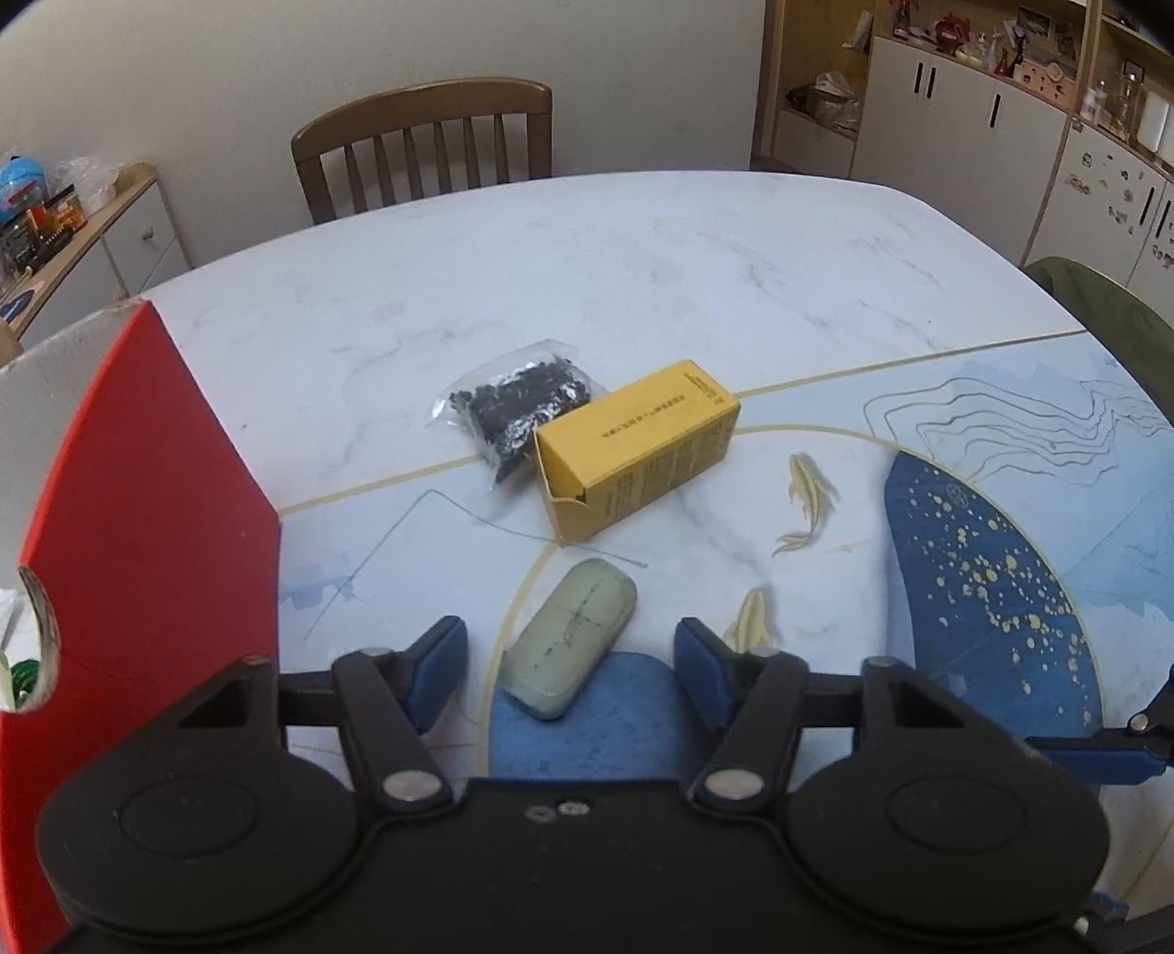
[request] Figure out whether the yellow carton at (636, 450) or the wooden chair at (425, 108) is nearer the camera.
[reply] the yellow carton
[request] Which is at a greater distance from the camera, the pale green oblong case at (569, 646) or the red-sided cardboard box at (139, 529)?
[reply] the pale green oblong case
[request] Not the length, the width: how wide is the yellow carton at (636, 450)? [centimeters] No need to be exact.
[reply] 4 cm
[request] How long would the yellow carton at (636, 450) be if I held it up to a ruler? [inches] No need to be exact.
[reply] 3 in
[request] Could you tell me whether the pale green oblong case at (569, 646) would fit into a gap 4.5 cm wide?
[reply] yes
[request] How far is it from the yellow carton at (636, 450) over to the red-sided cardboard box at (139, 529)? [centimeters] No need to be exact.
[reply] 14 cm
